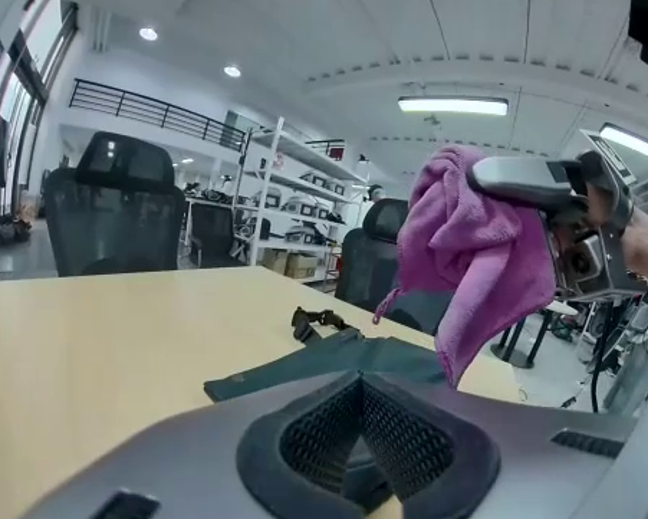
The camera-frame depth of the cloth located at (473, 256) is 12.3 cm.
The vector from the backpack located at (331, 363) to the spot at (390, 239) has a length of 56.0 cm.
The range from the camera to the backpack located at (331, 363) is 33.0 cm.
